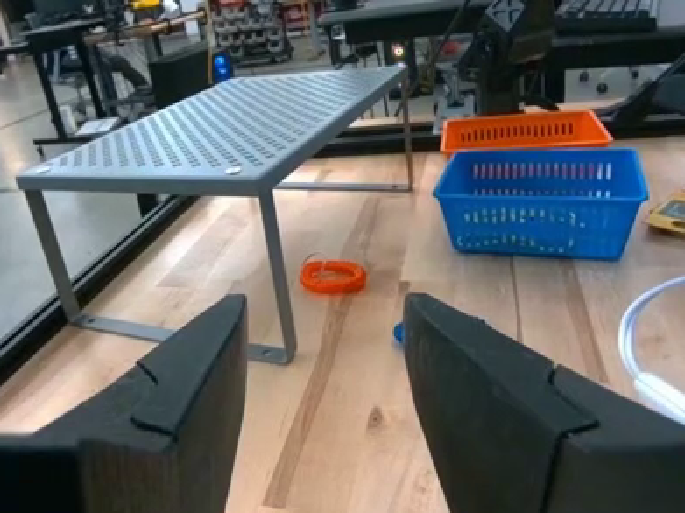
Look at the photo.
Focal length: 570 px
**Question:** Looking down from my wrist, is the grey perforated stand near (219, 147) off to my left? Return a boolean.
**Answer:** true

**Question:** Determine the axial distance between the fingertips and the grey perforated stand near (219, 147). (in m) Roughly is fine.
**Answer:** 0.30 m

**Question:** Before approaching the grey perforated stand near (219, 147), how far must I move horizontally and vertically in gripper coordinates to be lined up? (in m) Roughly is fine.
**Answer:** left: 0.05 m / down: 0.04 m

